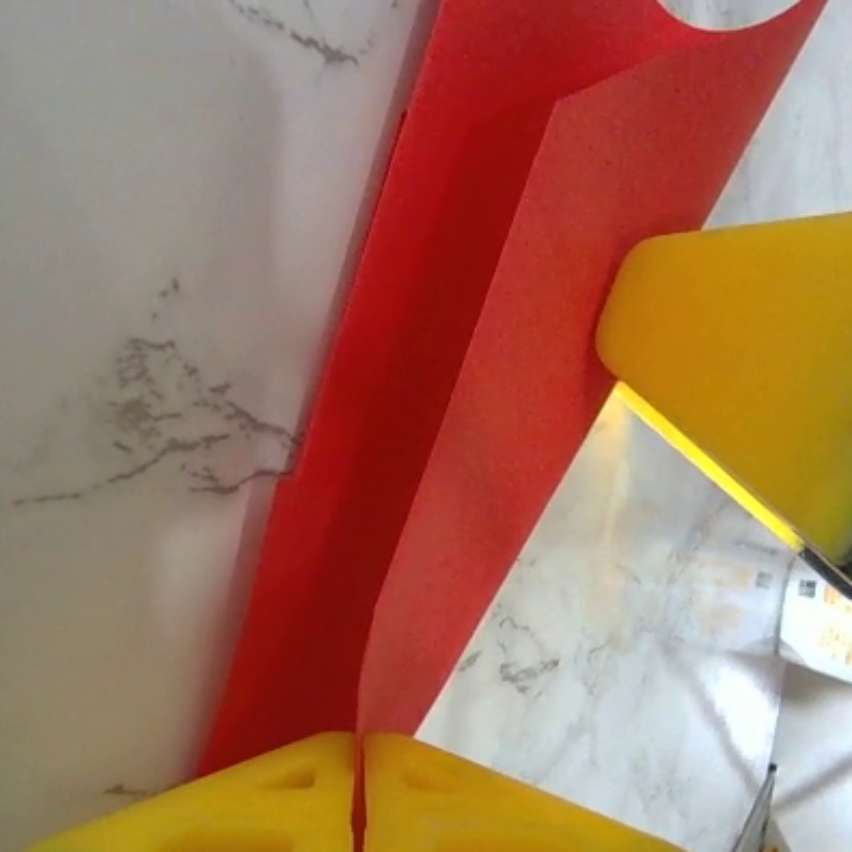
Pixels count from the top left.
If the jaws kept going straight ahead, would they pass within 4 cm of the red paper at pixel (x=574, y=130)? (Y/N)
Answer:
N
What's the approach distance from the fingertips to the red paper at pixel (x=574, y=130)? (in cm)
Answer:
4 cm
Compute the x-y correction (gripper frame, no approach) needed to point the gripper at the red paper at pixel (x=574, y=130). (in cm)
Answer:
2 cm right, 6 cm up
